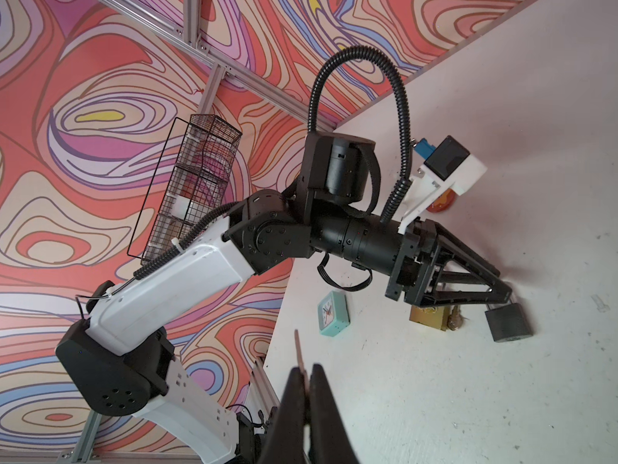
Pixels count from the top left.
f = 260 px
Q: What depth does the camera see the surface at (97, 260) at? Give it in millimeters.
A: 635
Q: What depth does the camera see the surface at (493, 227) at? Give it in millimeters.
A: 306
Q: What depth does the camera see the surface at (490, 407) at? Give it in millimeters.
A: 256
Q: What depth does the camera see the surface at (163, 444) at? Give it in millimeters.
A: 714
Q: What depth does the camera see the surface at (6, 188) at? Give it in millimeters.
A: 563
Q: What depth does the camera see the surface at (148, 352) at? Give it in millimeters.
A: 320
